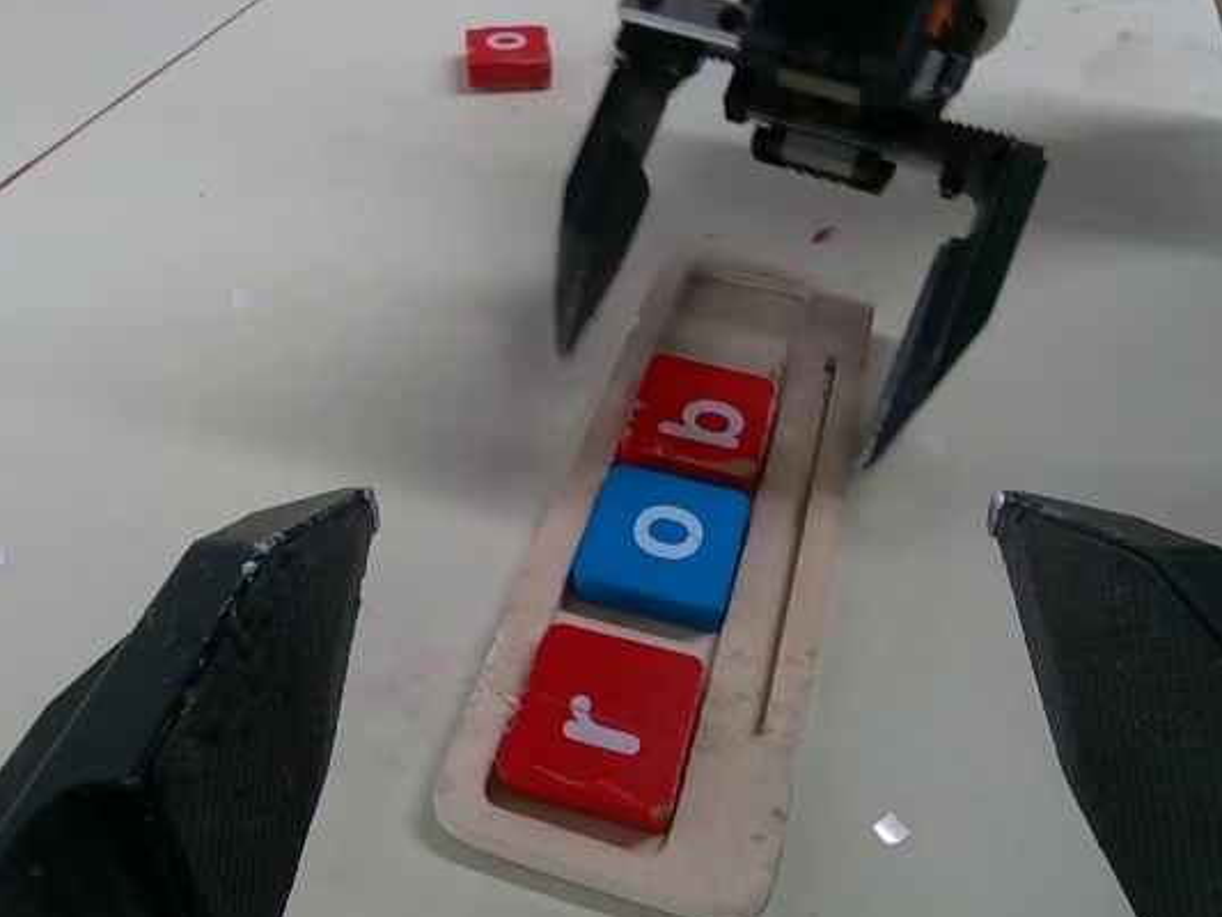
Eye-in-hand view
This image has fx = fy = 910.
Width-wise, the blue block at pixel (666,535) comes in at 1.3 inches.
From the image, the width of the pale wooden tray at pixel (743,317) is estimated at 2.4 inches.
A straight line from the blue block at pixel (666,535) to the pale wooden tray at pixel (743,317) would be 3.2 inches long.
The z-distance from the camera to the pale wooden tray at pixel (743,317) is 9.6 inches.
